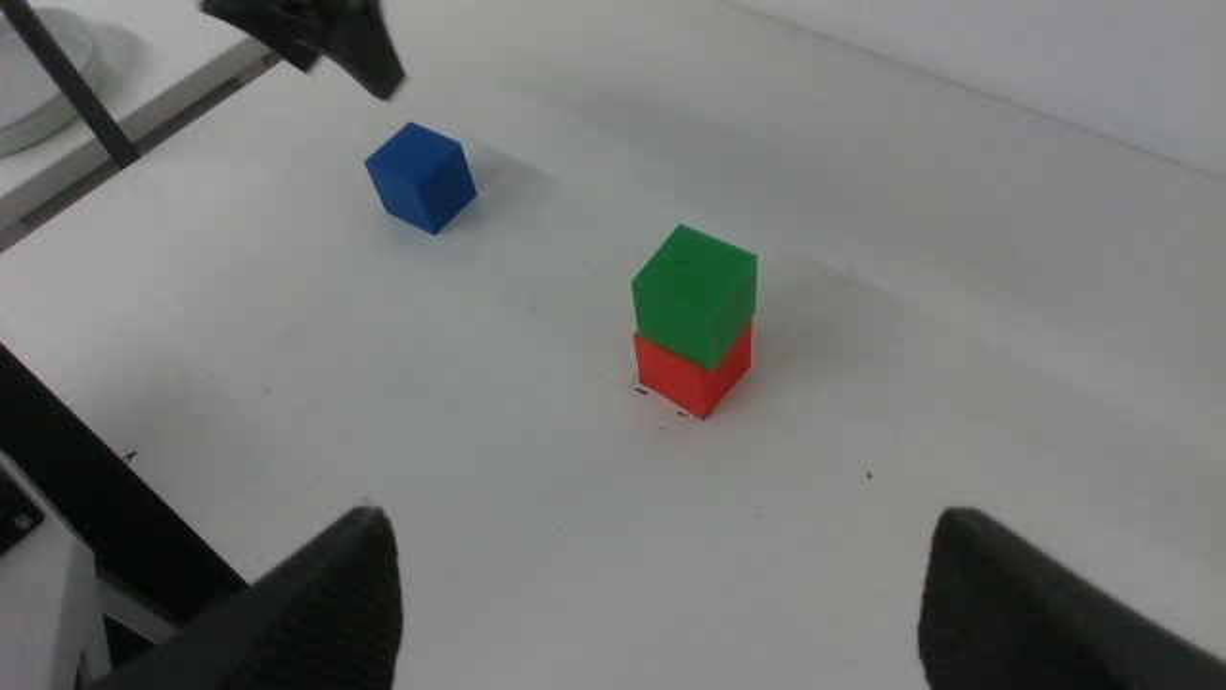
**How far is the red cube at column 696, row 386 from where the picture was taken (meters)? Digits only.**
0.500

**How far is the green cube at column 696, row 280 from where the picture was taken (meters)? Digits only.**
0.453

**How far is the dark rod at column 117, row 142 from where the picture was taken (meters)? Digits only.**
0.701

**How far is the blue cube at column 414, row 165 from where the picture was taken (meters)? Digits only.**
0.601

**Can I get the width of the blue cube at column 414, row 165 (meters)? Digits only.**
0.068

